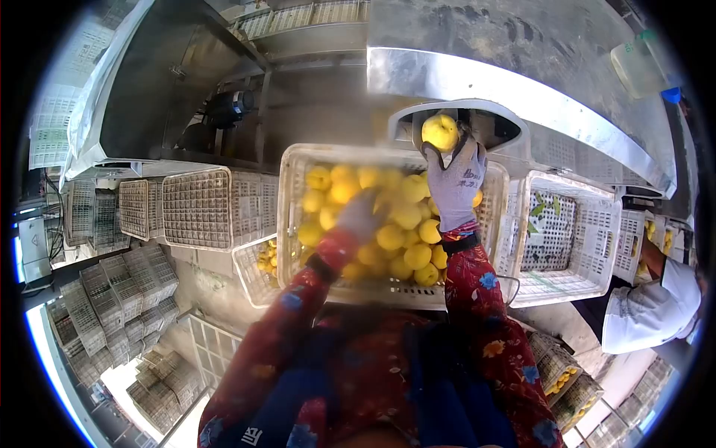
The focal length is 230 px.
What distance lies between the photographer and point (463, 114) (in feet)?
1.047

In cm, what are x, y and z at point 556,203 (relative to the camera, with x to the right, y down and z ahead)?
(81.0, -9.4, 71.5)

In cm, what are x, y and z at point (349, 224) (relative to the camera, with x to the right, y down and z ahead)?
(-2.8, -0.2, 42.8)

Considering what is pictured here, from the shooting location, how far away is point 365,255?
0.594 meters

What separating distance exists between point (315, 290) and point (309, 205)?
288 millimetres

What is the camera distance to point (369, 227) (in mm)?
423

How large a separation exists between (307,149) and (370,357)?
42.5 cm

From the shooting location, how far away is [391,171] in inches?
21.34

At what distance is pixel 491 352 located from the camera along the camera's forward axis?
0.248 meters

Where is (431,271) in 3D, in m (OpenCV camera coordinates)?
(0.176, 0.121, 0.578)

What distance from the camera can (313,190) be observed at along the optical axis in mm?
593

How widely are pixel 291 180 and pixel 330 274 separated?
261mm

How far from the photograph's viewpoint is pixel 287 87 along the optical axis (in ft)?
3.749

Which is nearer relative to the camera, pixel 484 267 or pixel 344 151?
pixel 484 267

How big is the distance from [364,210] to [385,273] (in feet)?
0.872

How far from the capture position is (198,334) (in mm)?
1790

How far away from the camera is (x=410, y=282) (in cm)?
63.2

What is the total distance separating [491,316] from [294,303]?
0.313 m

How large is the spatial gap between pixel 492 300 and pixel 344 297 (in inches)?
12.78
